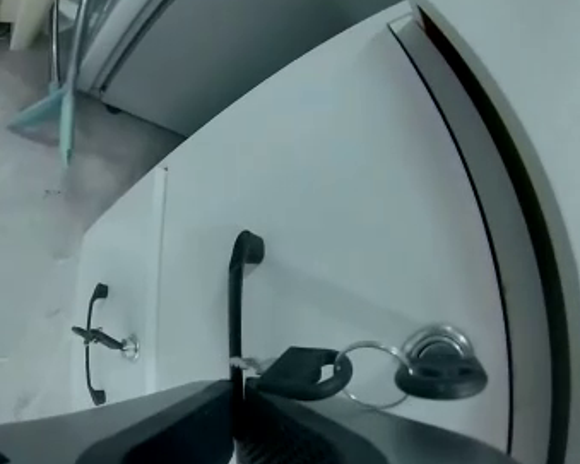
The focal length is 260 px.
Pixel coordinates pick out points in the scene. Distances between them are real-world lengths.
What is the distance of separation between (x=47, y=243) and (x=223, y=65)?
40.1 cm

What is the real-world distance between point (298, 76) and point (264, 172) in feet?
0.193

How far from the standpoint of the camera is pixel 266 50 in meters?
0.385

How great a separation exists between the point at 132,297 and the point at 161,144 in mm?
450

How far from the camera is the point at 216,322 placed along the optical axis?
126mm

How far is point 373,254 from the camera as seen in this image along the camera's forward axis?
0.092 meters

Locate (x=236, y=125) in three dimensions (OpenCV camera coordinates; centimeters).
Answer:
(-3.2, -6.7, 15.6)

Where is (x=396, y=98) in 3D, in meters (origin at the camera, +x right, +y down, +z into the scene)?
(0.045, -0.055, 0.102)

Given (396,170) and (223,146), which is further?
(223,146)

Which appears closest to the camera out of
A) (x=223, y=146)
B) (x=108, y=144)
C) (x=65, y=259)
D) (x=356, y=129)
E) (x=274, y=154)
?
(x=356, y=129)

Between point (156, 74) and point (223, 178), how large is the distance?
0.366 m

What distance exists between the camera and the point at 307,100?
0.128 m

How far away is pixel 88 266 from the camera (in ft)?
0.897

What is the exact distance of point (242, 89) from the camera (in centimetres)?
46.0

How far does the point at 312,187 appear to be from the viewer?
114mm

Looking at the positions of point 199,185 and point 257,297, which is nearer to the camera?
point 257,297

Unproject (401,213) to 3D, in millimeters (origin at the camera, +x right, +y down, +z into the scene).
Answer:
(39, -7, 91)

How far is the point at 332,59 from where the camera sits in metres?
0.126

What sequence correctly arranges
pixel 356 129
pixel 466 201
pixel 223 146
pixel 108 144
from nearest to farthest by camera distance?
pixel 466 201 → pixel 356 129 → pixel 223 146 → pixel 108 144

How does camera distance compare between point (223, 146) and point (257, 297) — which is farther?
point (223, 146)

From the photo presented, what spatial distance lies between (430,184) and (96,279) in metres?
0.317

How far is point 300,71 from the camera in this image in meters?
0.136

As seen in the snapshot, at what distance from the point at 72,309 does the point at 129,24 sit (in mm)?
416
